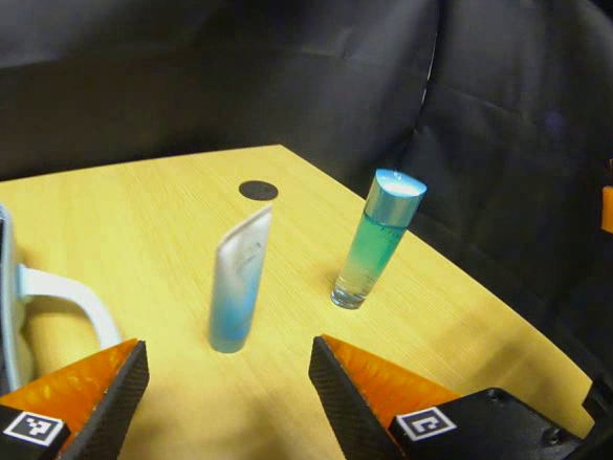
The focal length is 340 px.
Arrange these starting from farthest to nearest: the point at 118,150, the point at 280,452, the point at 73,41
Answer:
1. the point at 118,150
2. the point at 73,41
3. the point at 280,452

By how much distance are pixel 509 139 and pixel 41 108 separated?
0.873 meters

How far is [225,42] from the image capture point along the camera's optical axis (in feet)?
1.329

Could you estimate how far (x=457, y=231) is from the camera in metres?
0.792

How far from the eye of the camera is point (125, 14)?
0.284 metres

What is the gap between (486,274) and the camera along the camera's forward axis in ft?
2.432

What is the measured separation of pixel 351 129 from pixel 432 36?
35.3 cm

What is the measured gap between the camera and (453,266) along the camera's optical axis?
1.340 ft

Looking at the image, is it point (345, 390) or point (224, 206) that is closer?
point (345, 390)

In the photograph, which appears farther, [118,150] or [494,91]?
[494,91]

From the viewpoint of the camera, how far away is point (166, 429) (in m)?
0.173

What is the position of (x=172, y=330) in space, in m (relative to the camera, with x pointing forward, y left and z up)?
(0.244, 0.105, -0.096)

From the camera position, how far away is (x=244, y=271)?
195mm

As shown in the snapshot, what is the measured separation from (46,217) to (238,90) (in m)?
0.360

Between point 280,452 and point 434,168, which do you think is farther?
point 434,168

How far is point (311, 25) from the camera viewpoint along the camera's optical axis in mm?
475

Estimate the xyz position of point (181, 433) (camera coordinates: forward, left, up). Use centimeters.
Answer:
(17.4, 7.3, -16.0)

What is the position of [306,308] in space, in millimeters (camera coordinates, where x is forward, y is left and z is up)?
(303, -2, -83)

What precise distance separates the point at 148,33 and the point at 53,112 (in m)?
0.176

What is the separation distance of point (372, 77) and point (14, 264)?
69.1 centimetres

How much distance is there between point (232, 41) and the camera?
1.342 feet

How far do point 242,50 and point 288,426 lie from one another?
0.530 metres

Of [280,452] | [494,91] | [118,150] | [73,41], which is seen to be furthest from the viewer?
[494,91]
